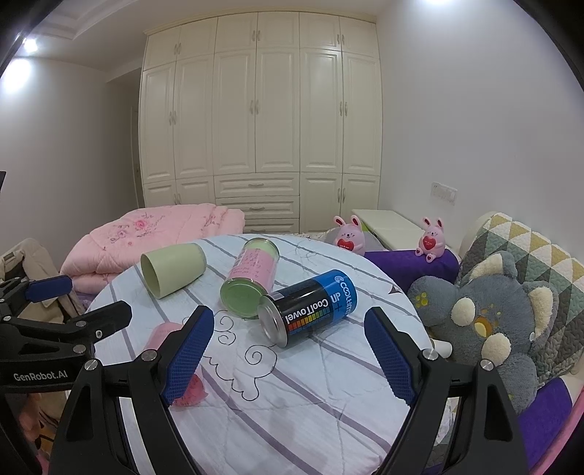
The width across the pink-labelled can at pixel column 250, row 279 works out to 60 mm.
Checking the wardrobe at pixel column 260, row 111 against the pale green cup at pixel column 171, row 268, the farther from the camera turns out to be the wardrobe.
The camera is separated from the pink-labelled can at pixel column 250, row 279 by 276 mm.
